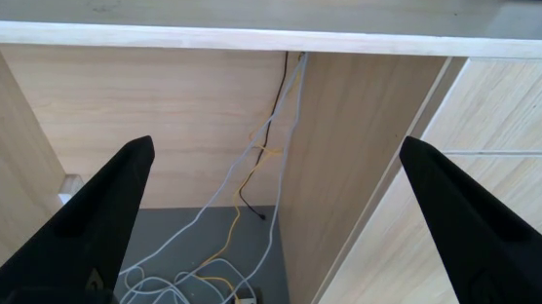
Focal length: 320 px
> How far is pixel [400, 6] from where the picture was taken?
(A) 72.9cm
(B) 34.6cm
B
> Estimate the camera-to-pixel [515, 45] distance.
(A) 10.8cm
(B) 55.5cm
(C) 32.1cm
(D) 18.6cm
C
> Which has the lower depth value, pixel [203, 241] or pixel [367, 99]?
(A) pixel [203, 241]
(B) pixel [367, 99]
B
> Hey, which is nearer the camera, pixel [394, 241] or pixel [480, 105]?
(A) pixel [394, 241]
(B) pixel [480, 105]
B
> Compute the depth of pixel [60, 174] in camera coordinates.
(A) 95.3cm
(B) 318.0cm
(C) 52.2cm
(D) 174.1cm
A
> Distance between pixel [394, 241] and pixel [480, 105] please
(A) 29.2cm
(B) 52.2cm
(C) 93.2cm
A
